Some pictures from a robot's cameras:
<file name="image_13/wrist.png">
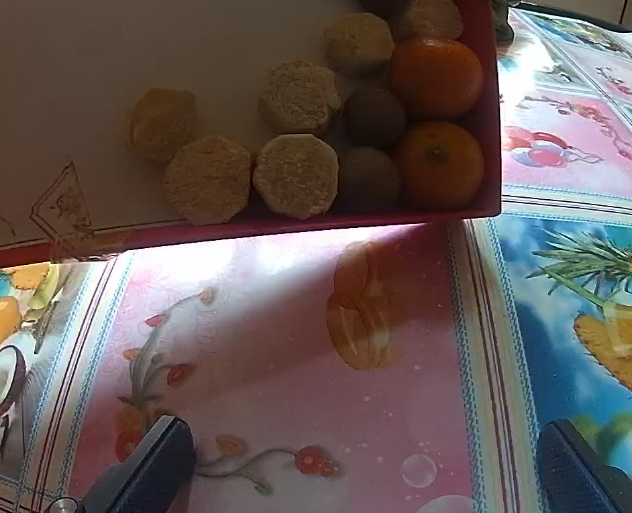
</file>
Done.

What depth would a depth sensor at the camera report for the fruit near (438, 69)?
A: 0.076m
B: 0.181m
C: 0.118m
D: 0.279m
C
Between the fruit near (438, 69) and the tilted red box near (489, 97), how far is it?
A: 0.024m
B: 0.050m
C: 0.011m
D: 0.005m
A
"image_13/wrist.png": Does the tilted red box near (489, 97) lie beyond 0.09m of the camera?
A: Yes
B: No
A
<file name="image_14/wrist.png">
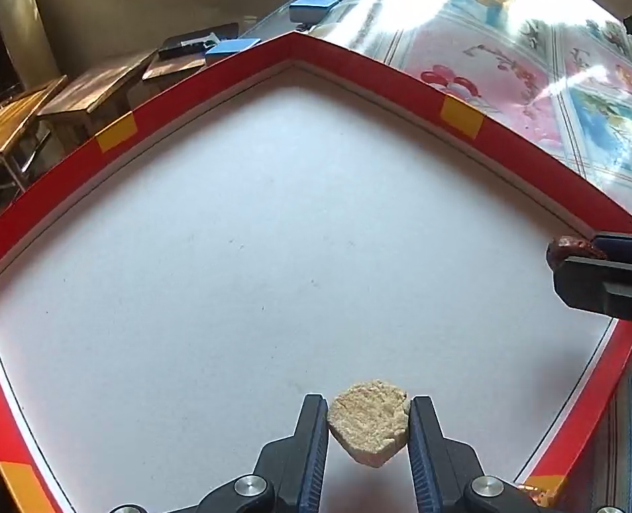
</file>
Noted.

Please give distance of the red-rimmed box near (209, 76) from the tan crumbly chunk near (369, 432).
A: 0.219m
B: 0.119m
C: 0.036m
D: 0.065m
A
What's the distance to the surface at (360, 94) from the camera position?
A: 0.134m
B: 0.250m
B
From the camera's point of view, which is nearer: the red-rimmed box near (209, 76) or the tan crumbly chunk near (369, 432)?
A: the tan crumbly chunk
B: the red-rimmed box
A
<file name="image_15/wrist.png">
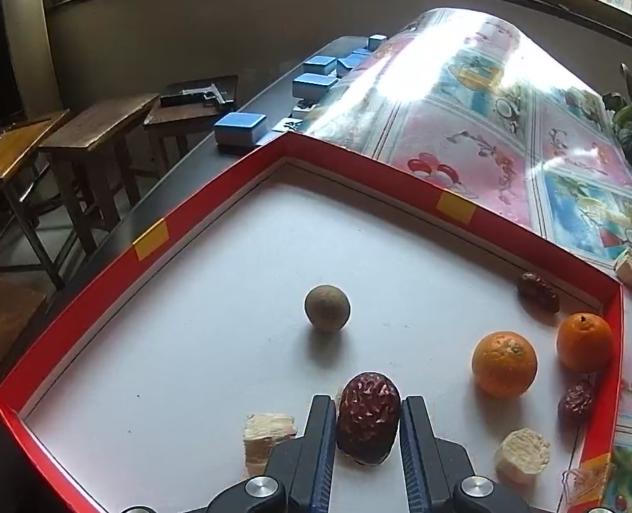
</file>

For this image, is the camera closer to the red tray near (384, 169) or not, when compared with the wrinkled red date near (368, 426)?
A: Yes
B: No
B
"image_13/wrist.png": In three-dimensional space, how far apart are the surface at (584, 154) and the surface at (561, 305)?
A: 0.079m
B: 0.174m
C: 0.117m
C
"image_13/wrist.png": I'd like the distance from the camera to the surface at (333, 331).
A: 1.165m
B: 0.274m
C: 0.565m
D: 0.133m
D
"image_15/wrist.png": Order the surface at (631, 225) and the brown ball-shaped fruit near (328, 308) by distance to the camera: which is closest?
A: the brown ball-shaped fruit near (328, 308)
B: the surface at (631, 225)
A
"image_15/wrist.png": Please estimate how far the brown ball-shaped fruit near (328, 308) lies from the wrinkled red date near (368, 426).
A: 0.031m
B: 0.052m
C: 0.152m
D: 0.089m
D
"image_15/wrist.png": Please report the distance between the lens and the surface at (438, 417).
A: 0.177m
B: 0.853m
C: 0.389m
A
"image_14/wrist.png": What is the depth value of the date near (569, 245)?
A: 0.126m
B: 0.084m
A
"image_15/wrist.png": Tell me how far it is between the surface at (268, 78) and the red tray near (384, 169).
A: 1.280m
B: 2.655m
A
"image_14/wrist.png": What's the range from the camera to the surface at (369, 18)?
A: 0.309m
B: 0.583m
A
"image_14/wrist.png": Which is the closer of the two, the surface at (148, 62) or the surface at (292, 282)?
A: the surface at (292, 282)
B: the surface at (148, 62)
A
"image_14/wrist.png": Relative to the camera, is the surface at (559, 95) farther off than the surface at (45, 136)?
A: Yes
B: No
B
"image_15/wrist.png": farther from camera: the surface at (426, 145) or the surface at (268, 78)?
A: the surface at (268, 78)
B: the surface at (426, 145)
A
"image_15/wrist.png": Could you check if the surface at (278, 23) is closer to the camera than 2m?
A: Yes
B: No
A
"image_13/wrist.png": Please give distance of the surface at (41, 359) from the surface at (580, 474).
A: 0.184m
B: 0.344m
A
